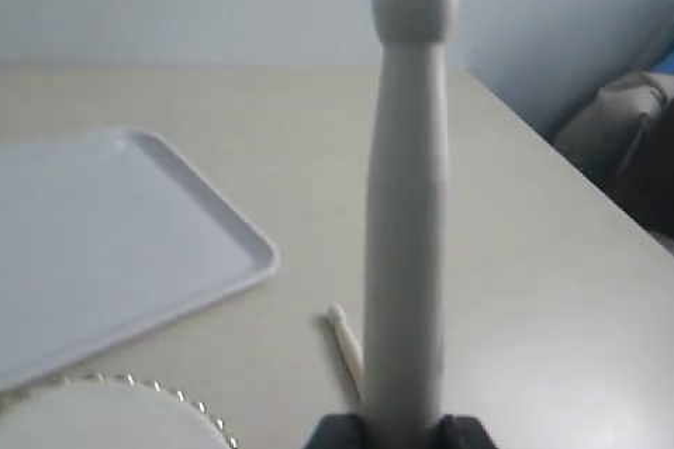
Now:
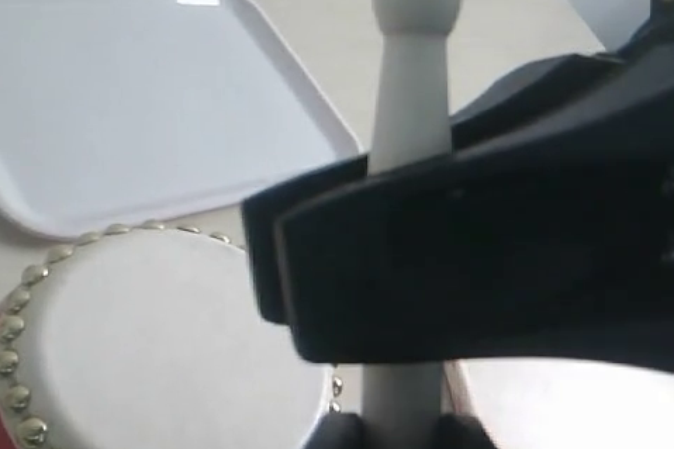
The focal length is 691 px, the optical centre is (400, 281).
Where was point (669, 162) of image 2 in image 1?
moved
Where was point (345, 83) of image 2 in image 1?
[256, 191]
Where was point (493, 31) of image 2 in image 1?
hidden
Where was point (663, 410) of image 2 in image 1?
[599, 438]
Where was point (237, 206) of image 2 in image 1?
[162, 329]
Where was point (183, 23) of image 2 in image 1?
[94, 168]
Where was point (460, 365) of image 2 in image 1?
hidden
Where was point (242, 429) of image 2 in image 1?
out of view
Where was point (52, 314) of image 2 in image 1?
out of view
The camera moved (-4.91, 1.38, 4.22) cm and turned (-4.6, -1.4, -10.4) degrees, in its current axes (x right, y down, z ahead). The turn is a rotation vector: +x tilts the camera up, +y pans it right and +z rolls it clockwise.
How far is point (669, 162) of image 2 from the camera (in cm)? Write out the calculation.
In image 1: it moved, so can't triangulate
Depth ≈ 9.3 cm
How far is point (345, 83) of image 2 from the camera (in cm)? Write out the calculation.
In image 1: (256, 191)
Lens distortion: small
With the camera's turn undone = (256, 191) rotated by (4.6, 1.4, 10.4) degrees = (295, 111)
Shift in x = 295 - 345 = -50 px
Pixels from centre = 295 - 400 = -105 px
Depth = (focal length * move right - pixels from centre * move ahead) / shift = (691 * (-4.91) - (-105) * 4.22) / (-50) = (-3392.81 - (-443.1)) / (-50) = -2949.71 / (-50) = 59.0 cm
